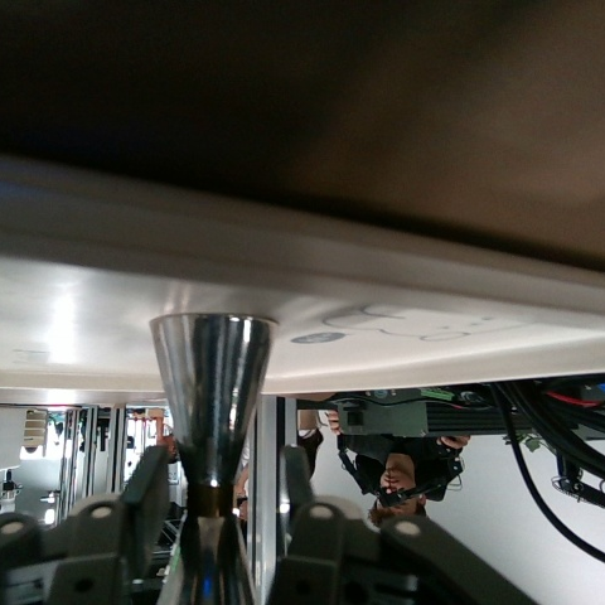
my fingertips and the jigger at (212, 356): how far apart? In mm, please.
53
